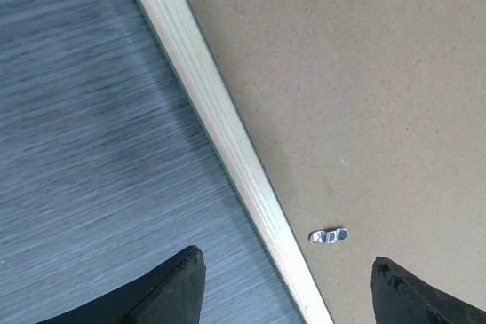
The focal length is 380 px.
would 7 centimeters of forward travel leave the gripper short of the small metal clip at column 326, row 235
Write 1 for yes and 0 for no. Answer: 0
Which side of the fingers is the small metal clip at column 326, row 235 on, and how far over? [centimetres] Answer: right by 2.1 centimeters
